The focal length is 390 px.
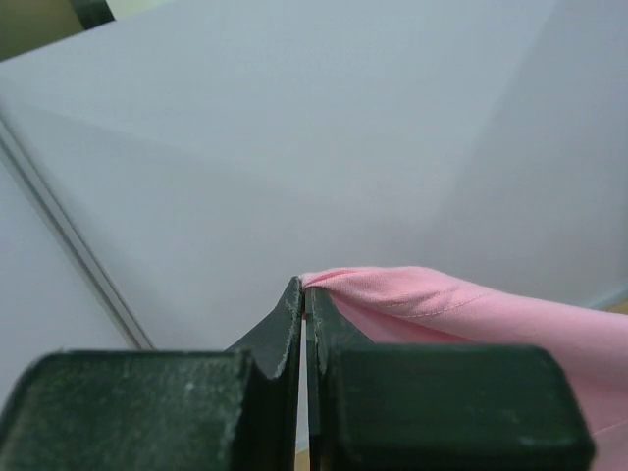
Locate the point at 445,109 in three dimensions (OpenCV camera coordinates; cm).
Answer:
(25.5, -24.9, 74.6)

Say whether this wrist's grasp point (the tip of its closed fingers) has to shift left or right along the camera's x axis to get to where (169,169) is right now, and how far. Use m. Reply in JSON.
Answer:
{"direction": "left", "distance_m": 0.253}

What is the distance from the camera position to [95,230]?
68.2cm

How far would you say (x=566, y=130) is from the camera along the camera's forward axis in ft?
2.671

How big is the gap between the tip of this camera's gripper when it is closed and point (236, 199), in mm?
593

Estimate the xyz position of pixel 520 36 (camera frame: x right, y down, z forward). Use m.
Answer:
(0.394, -0.385, 0.730)

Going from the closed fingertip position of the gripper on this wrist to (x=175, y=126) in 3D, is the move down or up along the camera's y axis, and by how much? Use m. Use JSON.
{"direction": "up", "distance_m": 0.209}

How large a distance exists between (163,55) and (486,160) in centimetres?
64.2

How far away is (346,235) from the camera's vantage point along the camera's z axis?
788 millimetres

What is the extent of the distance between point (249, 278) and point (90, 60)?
45.8 cm

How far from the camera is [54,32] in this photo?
82.3 cm

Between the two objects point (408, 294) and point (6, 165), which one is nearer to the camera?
point (408, 294)

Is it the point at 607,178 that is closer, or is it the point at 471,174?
the point at 471,174

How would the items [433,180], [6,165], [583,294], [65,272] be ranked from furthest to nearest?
[583,294], [433,180], [65,272], [6,165]

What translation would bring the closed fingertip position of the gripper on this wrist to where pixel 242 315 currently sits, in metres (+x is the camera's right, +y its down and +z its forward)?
(-0.146, 0.143, 0.647)

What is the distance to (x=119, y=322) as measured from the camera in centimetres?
72.8

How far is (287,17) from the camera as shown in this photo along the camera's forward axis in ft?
2.098

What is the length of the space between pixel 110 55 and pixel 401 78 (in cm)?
49.6

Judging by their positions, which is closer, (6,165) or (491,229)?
(6,165)

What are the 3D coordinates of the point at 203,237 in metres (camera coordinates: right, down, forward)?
(-0.210, 0.000, 0.728)

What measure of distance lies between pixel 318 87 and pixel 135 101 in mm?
310

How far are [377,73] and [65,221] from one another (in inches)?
23.98

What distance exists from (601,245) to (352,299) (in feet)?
3.465

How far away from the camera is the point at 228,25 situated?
624mm

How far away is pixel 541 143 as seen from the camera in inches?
31.92

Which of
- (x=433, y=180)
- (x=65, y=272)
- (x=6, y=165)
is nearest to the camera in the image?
(x=6, y=165)

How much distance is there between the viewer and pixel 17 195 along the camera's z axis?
629mm
